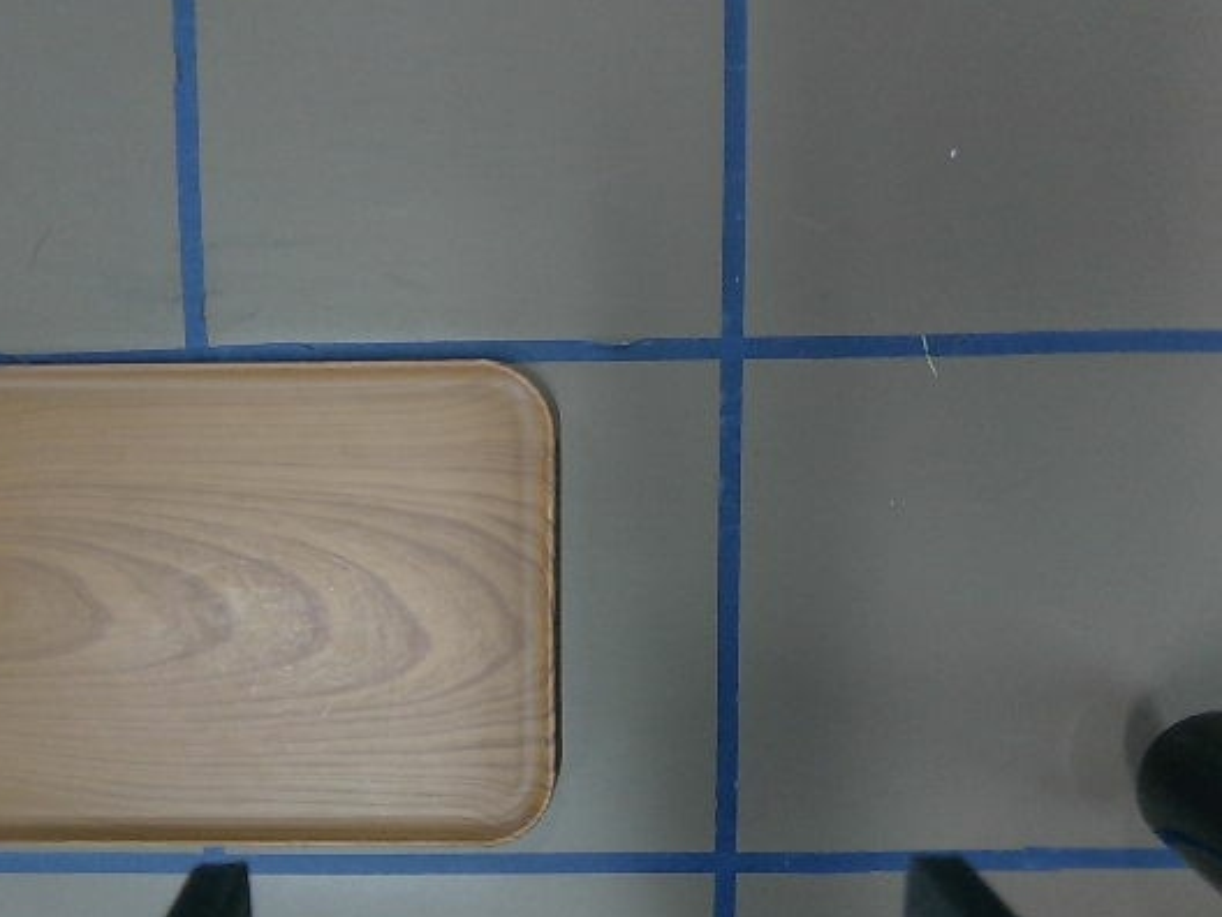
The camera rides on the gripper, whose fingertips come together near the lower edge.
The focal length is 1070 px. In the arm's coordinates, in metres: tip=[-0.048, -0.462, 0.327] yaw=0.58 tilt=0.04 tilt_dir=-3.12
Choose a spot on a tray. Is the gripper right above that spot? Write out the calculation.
Tray: at (207, 603)
Going straight down, the gripper lands at: (537, 562)
Gap right in the picture ≈ -0.155 m
Gap up in the picture ≈ -0.017 m
Picture right, in the arm's axes = (cos(yaw), sin(yaw)) = (cos(0.58), sin(0.58)) = (0.836, 0.548)
Picture up, in the arm's axes = (-sin(yaw), cos(yaw)) = (-0.548, 0.836)
Move = gap right * picture right + gap up * picture up = -0.155 * (0.836, 0.548) + (-0.017) * (-0.548, 0.836) = (-0.120, -0.099) m
Goal = tip + move = (-0.048, -0.462) + (-0.120, -0.099) = (-0.168, -0.561) m
Length of the move = sqrt((-0.120)^2 + (-0.099)^2) = 0.156 m
Lined up (within 0.02 m)? 0.156 >= 0.02, so no
